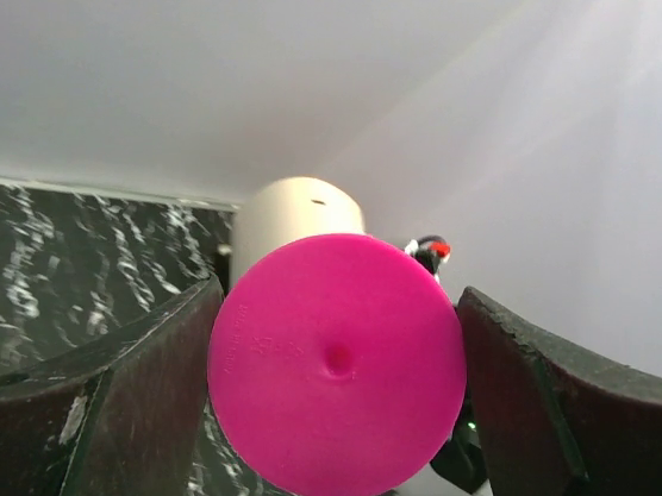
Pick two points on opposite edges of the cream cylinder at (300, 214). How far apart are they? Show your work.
Physical size ≈ 21.3 cm
Edge pixels: (232, 241), (348, 196)
Size in pixels = √((348 - 232)² + (241 - 196)²) = 124 px
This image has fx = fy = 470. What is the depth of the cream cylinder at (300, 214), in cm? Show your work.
Distance = focal length · physical size / size in pixels = 470 · 21.3 / 124 = 80.7 cm
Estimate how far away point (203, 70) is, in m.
0.675
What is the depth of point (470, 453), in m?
0.430
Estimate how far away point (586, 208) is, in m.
0.748
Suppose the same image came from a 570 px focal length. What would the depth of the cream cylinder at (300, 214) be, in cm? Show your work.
Distance = focal length · physical size / size in pixels = 570 · 21.3 / 124 = 97.9 cm
